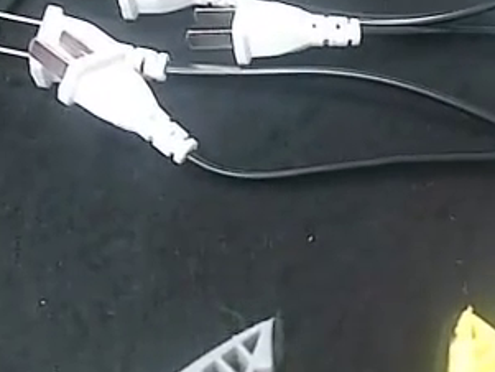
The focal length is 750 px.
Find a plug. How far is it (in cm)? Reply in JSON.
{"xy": [262, 27], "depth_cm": 23.7}
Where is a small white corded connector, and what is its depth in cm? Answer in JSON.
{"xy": [101, 79], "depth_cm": 22.3}
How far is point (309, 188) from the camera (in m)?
0.22
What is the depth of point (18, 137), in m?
0.23
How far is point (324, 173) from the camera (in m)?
0.23
